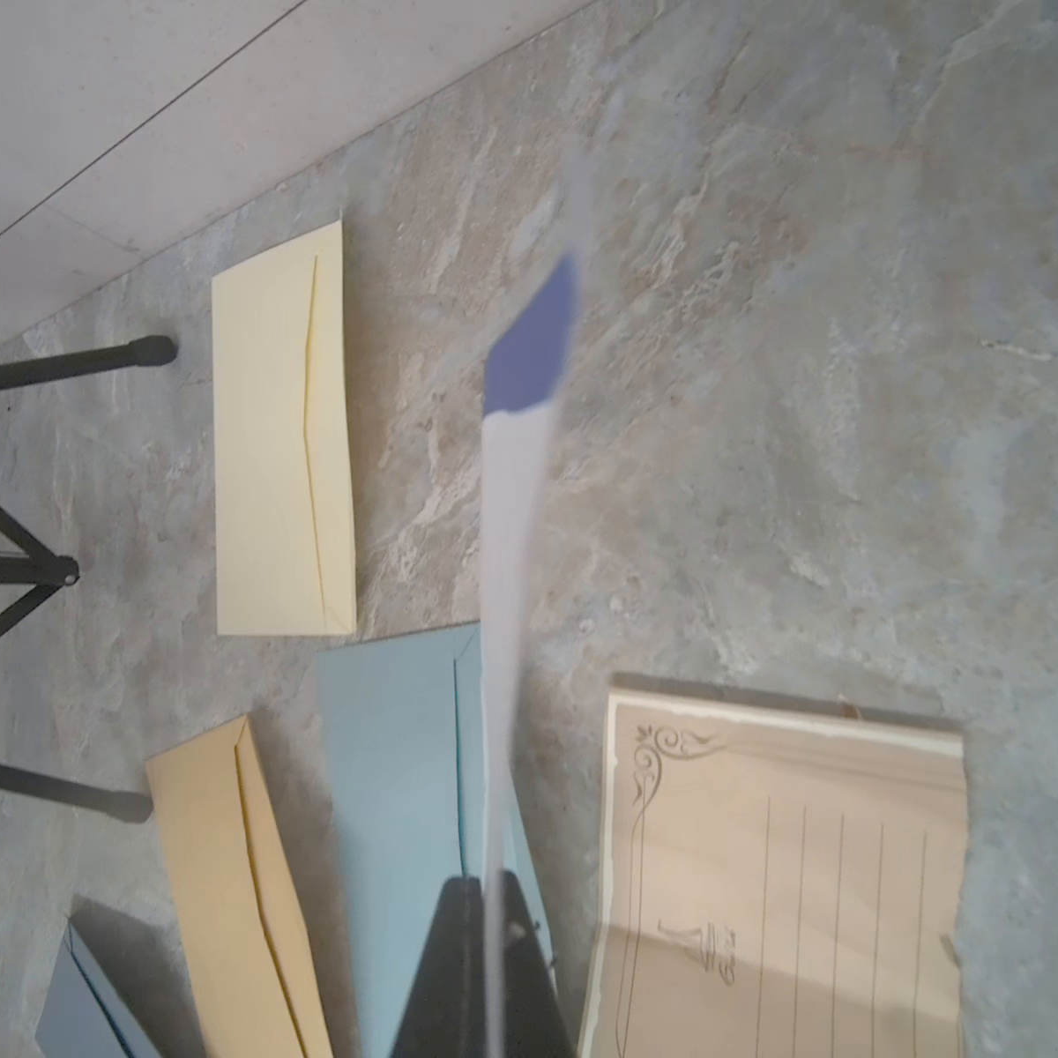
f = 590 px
<question>Give an estimate of the overall length of the cream envelope.</question>
<answer>approx. 0.223 meters</answer>
<question>Distance of the cream envelope from the lens?</question>
<answer>approx. 0.361 meters</answer>
